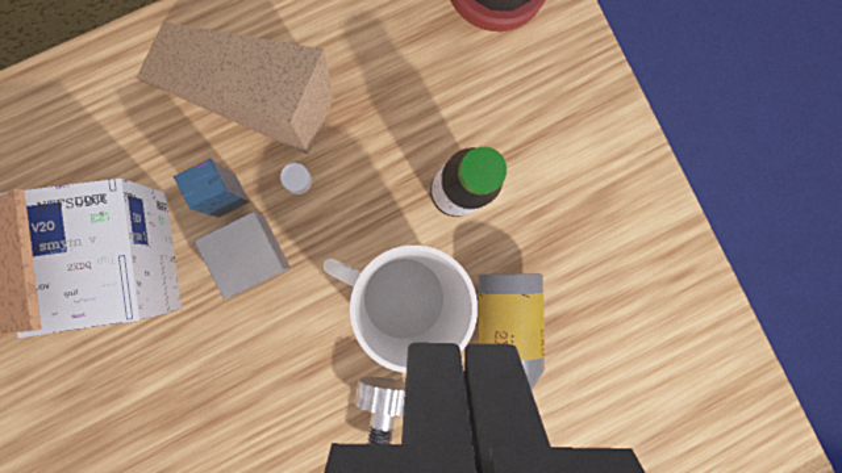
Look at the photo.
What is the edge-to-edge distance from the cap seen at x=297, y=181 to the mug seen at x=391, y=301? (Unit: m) 0.064 meters
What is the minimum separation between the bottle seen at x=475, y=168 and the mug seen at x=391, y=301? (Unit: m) 0.038 meters
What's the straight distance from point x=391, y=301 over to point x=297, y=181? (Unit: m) 0.124 meters
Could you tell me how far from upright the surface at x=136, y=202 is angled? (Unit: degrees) 0 deg
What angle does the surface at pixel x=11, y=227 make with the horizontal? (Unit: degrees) 40 deg
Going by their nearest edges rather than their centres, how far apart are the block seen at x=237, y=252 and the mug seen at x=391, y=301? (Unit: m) 0.031 meters
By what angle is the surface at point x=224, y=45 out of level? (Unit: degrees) 38 deg
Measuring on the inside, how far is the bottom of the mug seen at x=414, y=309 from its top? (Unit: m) 0.107 meters
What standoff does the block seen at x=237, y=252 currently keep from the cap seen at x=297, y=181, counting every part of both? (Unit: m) 0.029 meters
